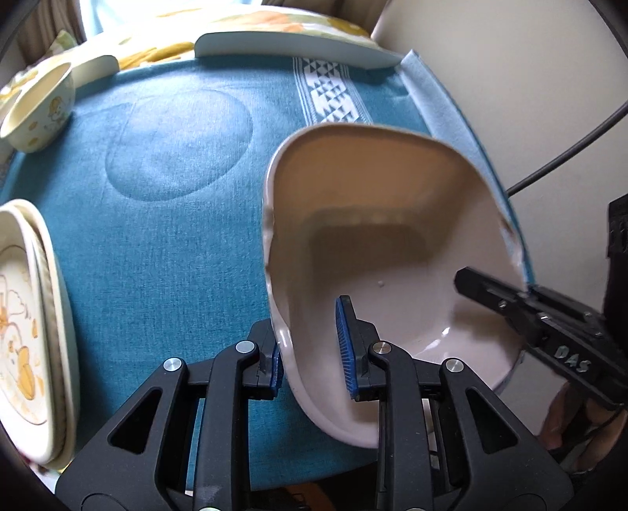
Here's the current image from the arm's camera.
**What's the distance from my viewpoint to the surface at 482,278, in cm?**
about 11.1 cm

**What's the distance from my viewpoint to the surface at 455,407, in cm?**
about 4.6 cm

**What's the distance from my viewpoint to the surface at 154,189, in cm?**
about 13.0 cm

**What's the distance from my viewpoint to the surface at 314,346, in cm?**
about 11.5 cm

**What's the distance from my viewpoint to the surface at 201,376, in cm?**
about 6.3 cm

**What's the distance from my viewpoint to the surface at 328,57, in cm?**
about 22.2 cm

